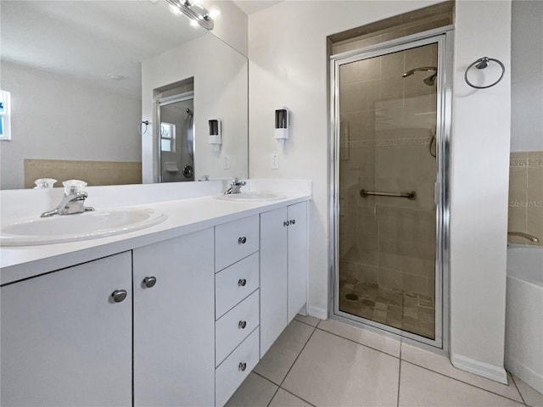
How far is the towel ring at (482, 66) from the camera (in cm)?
120.1
